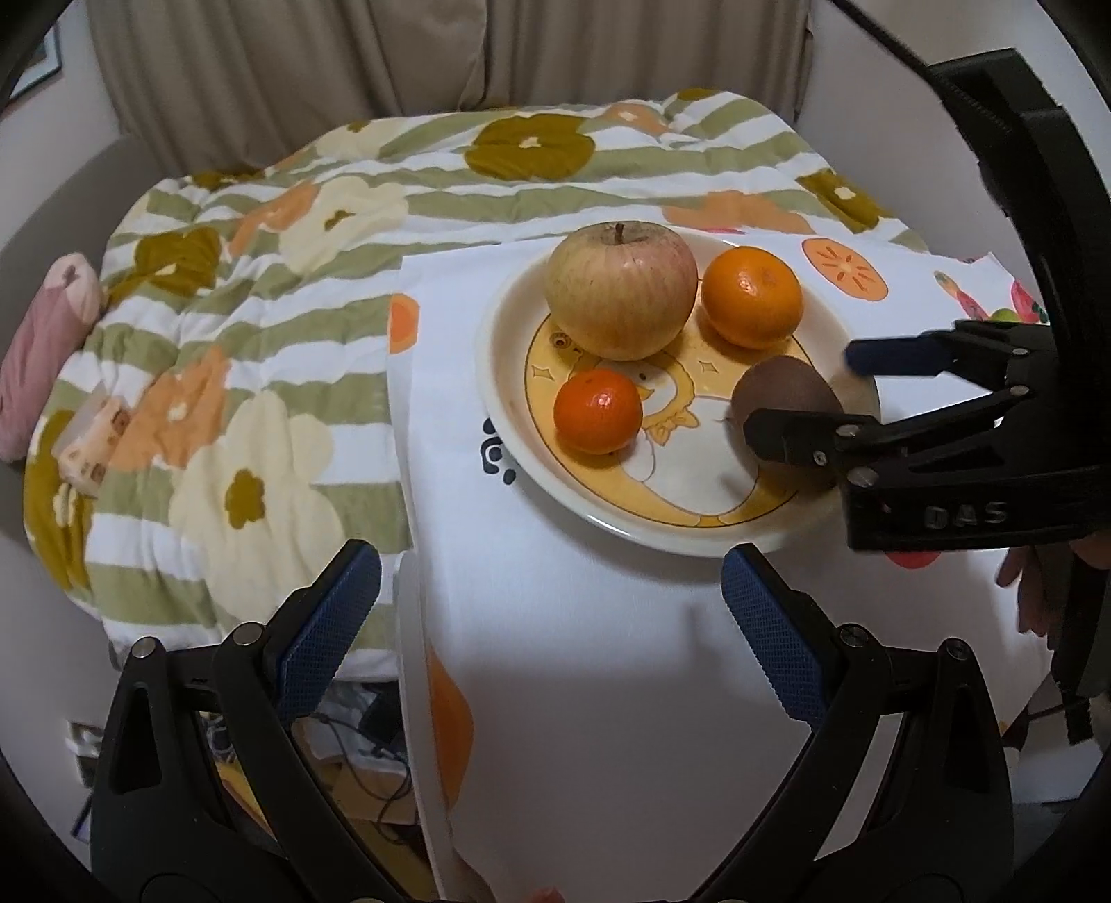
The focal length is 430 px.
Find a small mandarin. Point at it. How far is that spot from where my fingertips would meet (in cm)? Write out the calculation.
Where the fingertips would meet: at (552, 535), depth ≈ 13.1 cm
Small mandarin: at (596, 412), depth ≈ 16.5 cm
Ahead = object depth - fingertip depth = 16.5 - 13.1 = 3.4 cm
Right of the fingertips ≈ 1.7 cm
Down from the fingertips ≈ -3.9 cm
Total distance = sqrt(ahead^2 + right^2 + down^2) = sqrt(3.4^2 + 1.7^2 + (-3.9)^2) = 5.4 cm
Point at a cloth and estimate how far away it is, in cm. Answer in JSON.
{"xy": [630, 741], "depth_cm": 12.7}
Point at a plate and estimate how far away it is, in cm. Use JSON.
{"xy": [688, 490], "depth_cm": 17.7}
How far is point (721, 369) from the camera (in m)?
0.213
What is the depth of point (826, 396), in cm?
15.9
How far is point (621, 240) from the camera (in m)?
0.175
